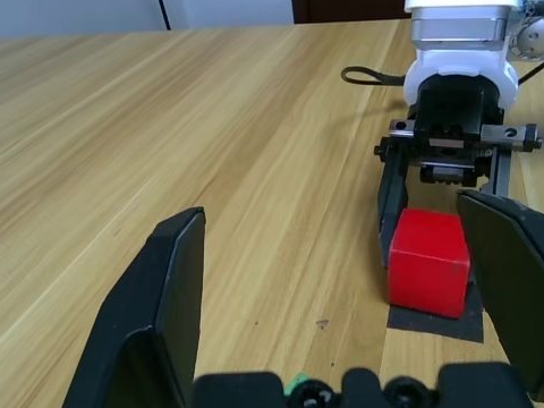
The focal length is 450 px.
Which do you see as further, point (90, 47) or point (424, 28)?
point (90, 47)

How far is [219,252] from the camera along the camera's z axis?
1.017 ft

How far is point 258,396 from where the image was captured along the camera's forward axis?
6.0 centimetres

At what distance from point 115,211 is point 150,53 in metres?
0.410

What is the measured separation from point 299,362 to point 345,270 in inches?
2.79

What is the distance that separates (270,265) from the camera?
0.963ft

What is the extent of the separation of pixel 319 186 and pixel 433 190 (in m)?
0.087

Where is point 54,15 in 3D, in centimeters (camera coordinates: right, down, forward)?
(-56.9, -49.6, 116.1)

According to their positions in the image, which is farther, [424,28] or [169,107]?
[169,107]

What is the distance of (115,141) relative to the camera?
0.468 m

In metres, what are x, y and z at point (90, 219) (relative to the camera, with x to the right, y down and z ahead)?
(-0.146, 0.012, 0.360)

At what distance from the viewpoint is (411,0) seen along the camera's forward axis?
9.07 inches

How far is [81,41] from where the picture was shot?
2.649 ft

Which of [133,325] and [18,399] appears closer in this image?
[133,325]

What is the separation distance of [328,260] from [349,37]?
44.2 cm

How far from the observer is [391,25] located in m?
0.654

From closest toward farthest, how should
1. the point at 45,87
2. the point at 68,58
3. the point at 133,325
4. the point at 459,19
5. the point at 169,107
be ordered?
the point at 133,325
the point at 459,19
the point at 169,107
the point at 45,87
the point at 68,58

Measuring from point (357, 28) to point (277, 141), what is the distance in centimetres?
33.3

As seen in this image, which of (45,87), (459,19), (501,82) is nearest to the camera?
(459,19)

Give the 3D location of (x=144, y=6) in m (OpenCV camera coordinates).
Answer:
(-0.442, -0.688, 1.536)

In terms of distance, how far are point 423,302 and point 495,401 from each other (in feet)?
0.633

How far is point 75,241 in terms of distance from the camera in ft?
1.114

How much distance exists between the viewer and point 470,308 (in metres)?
0.245
